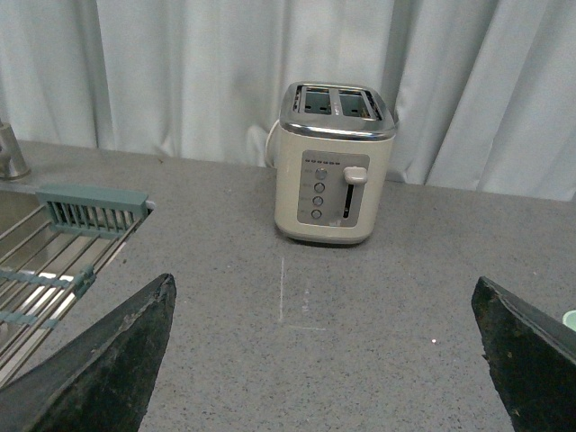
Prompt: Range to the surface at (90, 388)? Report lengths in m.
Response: 0.06 meters

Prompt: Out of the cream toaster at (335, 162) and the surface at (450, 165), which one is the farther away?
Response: the surface at (450, 165)

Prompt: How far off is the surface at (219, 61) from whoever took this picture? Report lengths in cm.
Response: 66 centimeters

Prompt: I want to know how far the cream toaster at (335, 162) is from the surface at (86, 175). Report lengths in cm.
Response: 51 centimeters

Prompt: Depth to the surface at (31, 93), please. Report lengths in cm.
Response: 73 centimeters

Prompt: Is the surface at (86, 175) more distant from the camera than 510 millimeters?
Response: yes

